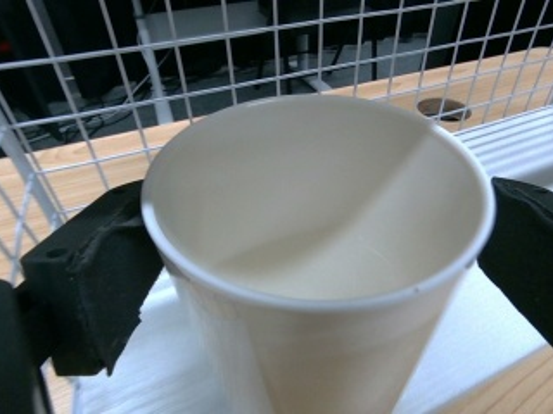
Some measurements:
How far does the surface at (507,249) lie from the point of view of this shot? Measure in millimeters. 81 millimeters
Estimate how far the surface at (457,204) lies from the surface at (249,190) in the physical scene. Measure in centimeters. 5.5 centimeters
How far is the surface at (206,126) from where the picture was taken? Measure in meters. 0.093 meters
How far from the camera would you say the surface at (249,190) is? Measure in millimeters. 109 millimeters
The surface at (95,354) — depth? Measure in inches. 2.7 inches
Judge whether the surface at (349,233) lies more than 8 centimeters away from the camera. yes
